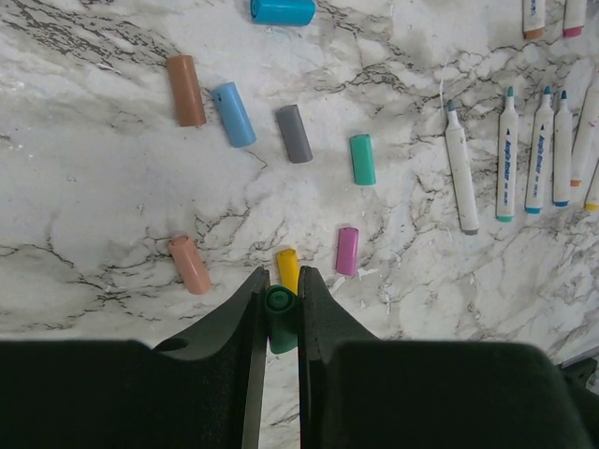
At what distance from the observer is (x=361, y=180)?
23.2 centimetres

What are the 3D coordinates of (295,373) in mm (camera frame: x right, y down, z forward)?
(-5, 101, 257)

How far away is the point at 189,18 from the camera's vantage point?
0.166 m

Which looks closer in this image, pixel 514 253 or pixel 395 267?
pixel 395 267

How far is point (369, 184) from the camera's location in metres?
0.232

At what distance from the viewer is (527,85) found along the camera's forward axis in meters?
0.297

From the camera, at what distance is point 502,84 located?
281mm

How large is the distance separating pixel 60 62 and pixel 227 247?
0.370 feet

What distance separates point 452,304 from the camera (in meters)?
0.328

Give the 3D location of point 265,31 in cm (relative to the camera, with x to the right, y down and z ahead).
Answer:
(-1.9, -10.0, 18.4)

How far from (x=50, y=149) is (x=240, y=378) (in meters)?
0.142

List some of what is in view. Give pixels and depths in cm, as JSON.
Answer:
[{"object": "green cap", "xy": [280, 312], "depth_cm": 12.1}, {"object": "loose caps", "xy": [296, 134], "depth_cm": 20.0}, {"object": "yellow cap", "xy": [289, 267], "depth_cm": 22.1}]

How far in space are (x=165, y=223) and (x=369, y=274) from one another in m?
0.147

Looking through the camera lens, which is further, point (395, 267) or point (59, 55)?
point (395, 267)

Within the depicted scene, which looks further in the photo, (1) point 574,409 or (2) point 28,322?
(2) point 28,322

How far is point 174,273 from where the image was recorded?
0.195 meters

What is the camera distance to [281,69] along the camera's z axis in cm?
19.3

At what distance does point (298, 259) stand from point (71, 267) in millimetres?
122
